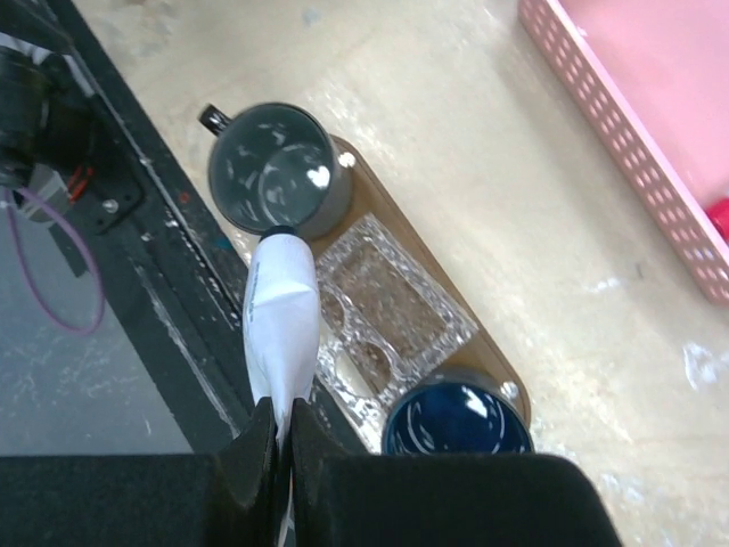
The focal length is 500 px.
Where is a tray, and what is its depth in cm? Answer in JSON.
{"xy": [371, 187], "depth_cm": 40.0}
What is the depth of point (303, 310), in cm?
17.1
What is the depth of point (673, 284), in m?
0.356
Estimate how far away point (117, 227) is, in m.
0.502
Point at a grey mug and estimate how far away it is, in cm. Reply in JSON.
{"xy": [279, 170], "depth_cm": 35.6}
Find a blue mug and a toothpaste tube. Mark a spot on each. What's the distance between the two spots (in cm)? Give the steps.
Blue mug: at (457, 423), depth ≈ 30.9 cm
Toothpaste tube: at (281, 303), depth ≈ 17.4 cm
Offset in the image plane ≈ 13.5 cm
Depth offset = 30.9 − 17.4 = 13.5 cm
Straight-line distance = √(offset in the image plane² + depth offset²) = √(13.5² + 13.5²) = 19.1 cm
